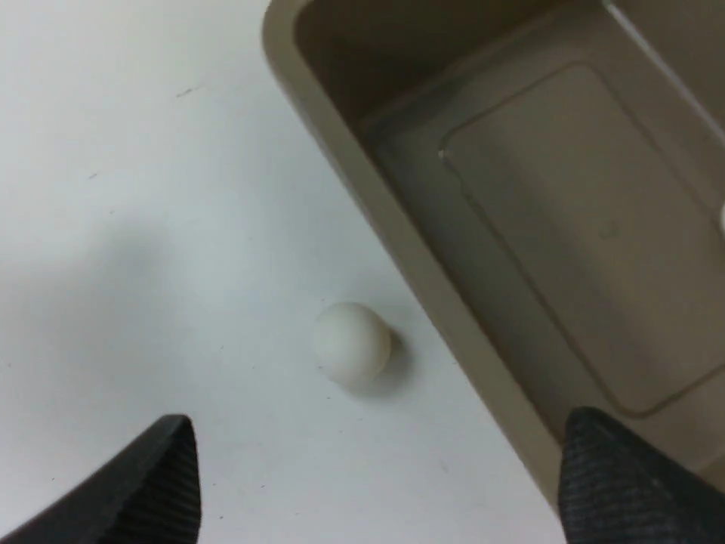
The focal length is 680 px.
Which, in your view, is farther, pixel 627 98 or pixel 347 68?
pixel 627 98

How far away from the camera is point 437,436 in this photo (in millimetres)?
336

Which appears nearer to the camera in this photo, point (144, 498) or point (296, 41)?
point (144, 498)

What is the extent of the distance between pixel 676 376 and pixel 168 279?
0.856 ft

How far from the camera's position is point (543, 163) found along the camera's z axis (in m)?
0.37

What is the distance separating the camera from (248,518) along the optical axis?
330 mm

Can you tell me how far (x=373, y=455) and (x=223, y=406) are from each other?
0.258ft

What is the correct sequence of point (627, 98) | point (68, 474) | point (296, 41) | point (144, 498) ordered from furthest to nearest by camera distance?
point (627, 98)
point (68, 474)
point (296, 41)
point (144, 498)

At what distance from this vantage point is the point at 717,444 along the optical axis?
0.33 m

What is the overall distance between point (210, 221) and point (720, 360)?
10.57 inches

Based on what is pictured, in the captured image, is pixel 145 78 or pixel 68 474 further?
pixel 145 78

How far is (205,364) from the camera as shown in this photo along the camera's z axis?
0.35 meters

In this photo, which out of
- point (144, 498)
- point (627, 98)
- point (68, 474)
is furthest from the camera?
point (627, 98)

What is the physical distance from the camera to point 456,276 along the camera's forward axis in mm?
353

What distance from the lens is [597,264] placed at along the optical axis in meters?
0.35

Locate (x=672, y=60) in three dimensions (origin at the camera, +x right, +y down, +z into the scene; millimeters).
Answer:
(167, -114, 374)

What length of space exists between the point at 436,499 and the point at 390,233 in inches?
5.49

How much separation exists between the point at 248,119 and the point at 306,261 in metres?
0.09

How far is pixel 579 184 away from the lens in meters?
0.36

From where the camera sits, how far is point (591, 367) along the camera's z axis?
1.110 feet

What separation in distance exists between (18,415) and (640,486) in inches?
13.20

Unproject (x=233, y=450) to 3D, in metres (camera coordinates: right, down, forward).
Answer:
(-0.064, 0.089, 0.338)

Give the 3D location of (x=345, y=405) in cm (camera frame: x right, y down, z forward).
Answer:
(-0.9, 6.7, 34.1)
